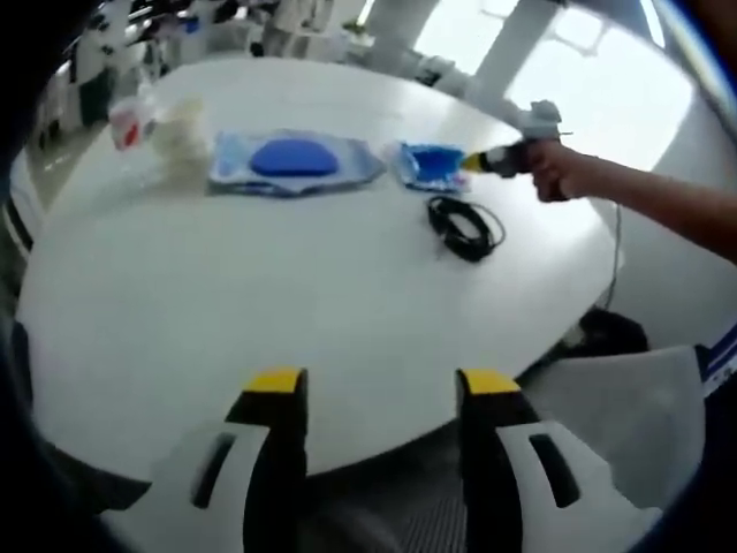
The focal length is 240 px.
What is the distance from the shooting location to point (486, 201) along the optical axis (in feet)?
1.30

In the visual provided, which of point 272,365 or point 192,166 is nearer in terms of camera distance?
point 272,365

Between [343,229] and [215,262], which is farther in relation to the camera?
[343,229]

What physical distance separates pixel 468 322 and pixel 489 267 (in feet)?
0.32

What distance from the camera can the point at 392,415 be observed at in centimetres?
15.7

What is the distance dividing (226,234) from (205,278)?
4.7cm

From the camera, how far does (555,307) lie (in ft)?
1.00

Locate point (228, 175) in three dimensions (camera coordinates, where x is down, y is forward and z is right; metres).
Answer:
(-0.101, 0.208, -0.158)

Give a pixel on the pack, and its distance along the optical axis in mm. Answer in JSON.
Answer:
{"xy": [428, 165], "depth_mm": 350}

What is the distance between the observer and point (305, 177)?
0.26 metres

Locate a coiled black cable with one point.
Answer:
[463,226]

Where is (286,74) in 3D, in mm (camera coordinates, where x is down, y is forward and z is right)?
(-569, 496, -267)

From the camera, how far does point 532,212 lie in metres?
0.47

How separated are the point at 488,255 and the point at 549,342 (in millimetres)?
150

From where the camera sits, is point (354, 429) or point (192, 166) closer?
point (354, 429)

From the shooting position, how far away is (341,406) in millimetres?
150

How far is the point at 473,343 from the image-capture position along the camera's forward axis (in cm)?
21.7

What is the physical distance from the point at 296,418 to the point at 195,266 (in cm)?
16.3

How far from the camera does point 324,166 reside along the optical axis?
0.879ft
